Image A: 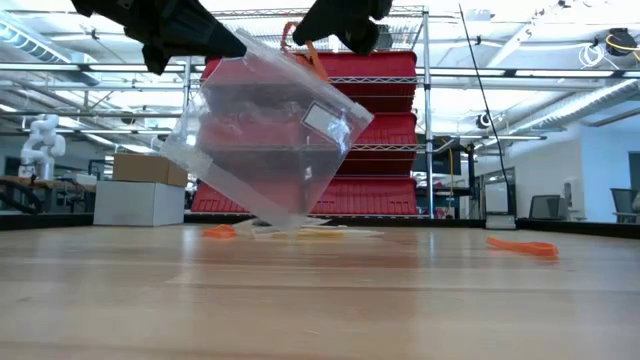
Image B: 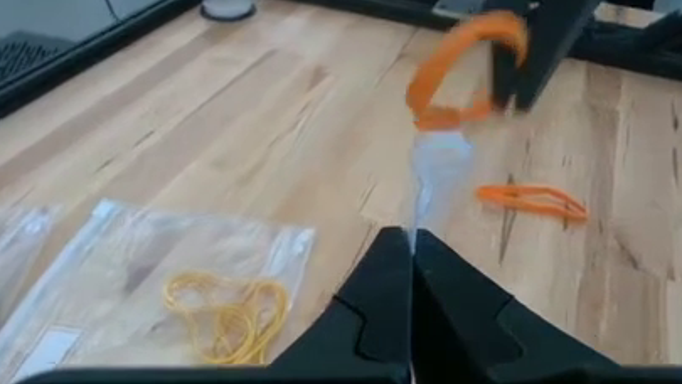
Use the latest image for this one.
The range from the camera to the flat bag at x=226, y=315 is 33 cm.
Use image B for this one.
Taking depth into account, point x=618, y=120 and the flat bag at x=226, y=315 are 39 cm apart.
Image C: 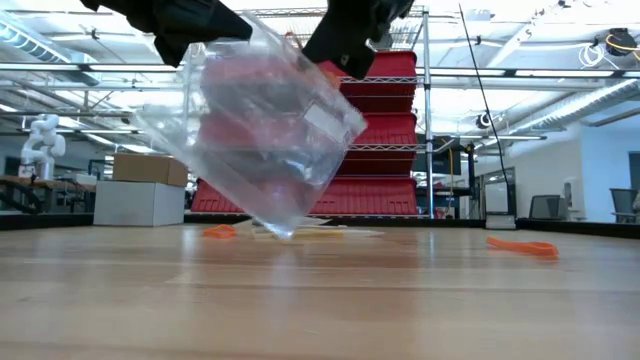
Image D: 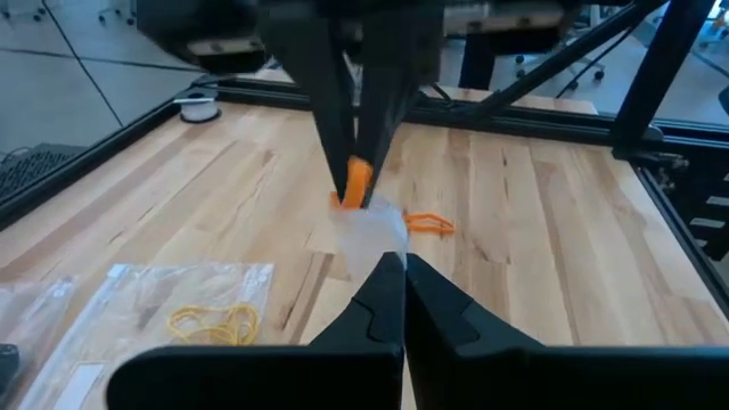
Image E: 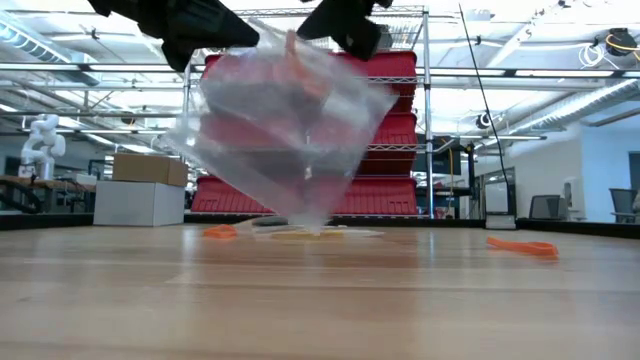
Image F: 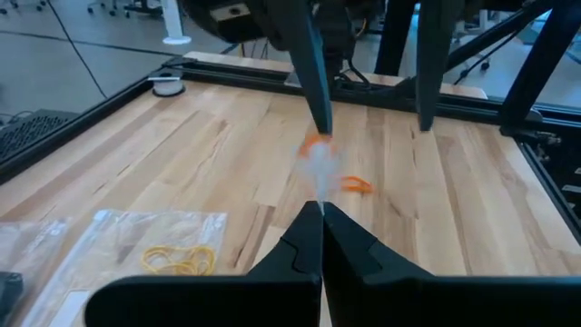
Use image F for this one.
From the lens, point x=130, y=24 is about 386 cm away.
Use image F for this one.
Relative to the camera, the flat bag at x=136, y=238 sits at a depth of 33 cm.
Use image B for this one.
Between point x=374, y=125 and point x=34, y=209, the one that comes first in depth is point x=34, y=209.
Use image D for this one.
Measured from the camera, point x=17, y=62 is 310 cm away.
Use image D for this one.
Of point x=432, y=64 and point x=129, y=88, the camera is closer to point x=432, y=64.
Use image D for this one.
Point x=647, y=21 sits 53 cm from the camera.
